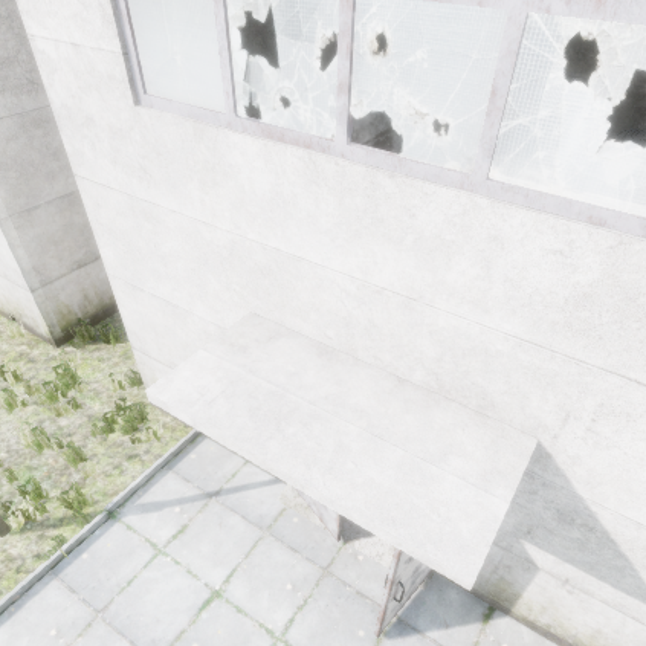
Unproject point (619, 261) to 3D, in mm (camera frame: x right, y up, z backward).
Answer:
(1849, 363, -3090)

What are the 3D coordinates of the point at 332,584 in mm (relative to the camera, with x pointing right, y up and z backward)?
(119, -3388, -5946)

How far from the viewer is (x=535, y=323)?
3605 millimetres

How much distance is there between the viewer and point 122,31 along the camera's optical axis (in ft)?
15.1

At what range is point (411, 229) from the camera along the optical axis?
383cm

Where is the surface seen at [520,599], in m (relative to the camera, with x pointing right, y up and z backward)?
(2.32, -3.25, -5.35)

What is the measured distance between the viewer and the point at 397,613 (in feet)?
18.6

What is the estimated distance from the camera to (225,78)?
4222 mm

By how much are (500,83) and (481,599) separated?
5696mm

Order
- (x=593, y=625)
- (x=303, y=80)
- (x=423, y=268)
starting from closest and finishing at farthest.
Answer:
1. (x=423, y=268)
2. (x=593, y=625)
3. (x=303, y=80)

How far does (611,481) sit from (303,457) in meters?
2.56

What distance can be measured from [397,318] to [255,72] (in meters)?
5.29

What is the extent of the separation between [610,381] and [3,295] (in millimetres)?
10356

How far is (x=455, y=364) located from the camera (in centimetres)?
421

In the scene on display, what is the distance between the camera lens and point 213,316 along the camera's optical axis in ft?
19.6

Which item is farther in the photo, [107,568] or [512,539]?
[107,568]

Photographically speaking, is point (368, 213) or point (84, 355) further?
point (84, 355)

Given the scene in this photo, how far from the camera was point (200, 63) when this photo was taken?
22.7 ft

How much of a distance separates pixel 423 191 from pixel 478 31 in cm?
1339

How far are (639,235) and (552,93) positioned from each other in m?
16.9

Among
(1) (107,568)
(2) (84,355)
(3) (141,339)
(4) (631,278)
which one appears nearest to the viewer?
(4) (631,278)

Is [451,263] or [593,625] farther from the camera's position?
[593,625]

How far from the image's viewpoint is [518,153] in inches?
608
